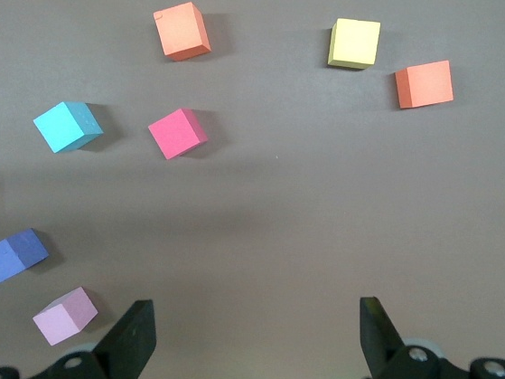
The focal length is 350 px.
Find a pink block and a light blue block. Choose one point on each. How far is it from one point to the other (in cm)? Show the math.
Pink block: pixel (67, 316), depth ≈ 57.9 cm
Light blue block: pixel (69, 126), depth ≈ 53.5 cm
Gap across the image ≈ 31.3 cm
Depth gap = 57.9 − 53.5 = 4.4 cm
Total distance = √(gap across the image² + depth gap²) = √(31.3² + 4.4²) = 31.6 cm
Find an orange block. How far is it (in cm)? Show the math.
Position in the image: (180, 23)
Edges: (160, 38), (203, 26)
Span in the image = √((203 − 160)² + (38 − 26)²) = 45 px
Actual span ≈ 6.6 cm
Depth = focal length × actual span / span in the image = 350 × 6.6 / 45 = 51.3 cm
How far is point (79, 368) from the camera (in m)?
0.099
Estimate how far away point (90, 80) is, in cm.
58.3
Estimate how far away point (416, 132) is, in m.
0.581
